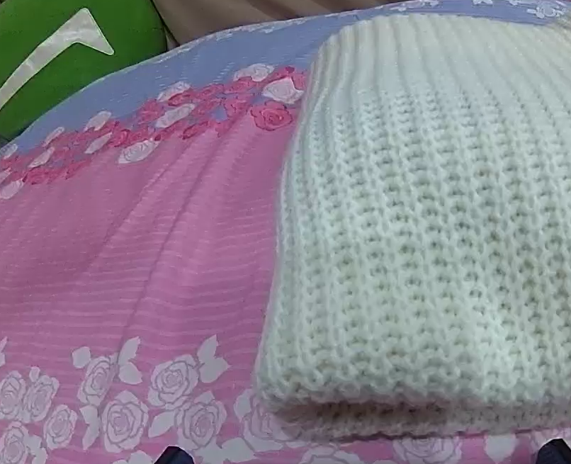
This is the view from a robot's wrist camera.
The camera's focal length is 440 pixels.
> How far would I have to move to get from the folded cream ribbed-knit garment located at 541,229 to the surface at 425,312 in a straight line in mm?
36 millimeters
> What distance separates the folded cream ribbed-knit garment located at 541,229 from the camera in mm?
93 millimeters
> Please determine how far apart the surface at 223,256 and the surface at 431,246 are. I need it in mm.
114 millimeters
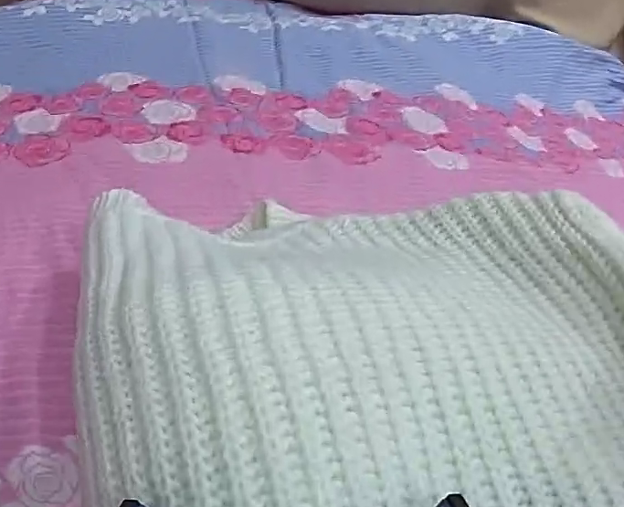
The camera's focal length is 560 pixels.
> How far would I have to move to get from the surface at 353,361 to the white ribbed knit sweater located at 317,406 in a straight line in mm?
19 millimeters
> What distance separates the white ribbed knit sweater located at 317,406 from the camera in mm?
133 millimeters
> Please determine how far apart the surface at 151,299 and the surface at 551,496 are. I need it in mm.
123 millimeters
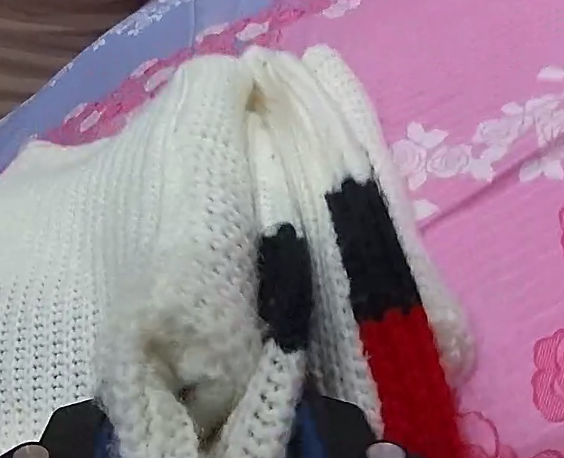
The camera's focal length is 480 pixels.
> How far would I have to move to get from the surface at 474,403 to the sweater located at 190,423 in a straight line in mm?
85 millimeters
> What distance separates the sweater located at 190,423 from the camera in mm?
100 millimeters
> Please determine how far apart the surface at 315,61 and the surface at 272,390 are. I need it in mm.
172 millimeters
